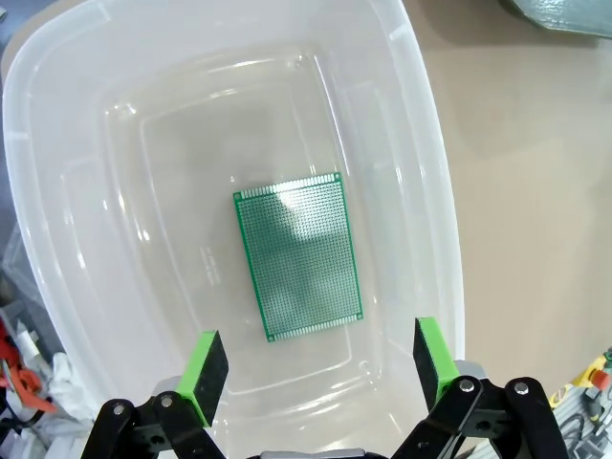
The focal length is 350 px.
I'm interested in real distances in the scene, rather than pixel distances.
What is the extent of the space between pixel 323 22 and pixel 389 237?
157 millimetres

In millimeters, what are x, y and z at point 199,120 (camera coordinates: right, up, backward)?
(-76, 81, -230)

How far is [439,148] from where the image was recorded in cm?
15.7

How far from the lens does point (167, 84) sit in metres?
0.22

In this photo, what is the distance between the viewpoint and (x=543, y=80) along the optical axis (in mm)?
278

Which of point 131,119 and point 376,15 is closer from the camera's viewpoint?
point 376,15

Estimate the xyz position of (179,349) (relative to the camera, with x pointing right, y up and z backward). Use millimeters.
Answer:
(-102, -93, -257)

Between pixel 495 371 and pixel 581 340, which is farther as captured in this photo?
pixel 581 340

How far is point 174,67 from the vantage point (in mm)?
218

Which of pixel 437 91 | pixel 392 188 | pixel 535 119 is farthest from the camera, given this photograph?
pixel 535 119

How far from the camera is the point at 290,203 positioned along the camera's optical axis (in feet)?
0.83

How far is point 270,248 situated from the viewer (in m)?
0.25

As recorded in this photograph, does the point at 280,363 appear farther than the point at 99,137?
Yes

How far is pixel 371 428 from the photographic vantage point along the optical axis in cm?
30.6

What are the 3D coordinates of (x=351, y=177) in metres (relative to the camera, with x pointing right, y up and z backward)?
(0.034, 0.043, -0.257)

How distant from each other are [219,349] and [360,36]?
177 mm

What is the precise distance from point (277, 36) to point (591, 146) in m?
0.38

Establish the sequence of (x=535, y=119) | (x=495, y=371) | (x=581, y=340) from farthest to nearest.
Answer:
(x=581, y=340) > (x=495, y=371) > (x=535, y=119)

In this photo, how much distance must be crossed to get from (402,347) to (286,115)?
0.709 feet

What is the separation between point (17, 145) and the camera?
118mm

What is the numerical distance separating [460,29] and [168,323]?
35.5cm

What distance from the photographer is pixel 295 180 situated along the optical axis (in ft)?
0.82

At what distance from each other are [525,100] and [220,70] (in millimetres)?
284
